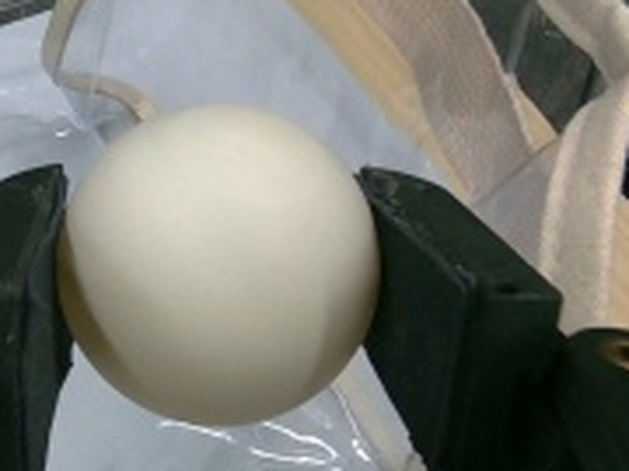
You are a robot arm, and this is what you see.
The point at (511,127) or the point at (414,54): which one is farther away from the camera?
The point at (414,54)
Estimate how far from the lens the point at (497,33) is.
7.3 in
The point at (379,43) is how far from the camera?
16.3 in
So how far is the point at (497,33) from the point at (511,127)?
0.9 in
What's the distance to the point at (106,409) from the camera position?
11.1 in
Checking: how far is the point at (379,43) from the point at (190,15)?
4.0 in
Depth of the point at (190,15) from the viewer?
15.4 in
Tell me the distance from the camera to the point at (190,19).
15.4 in
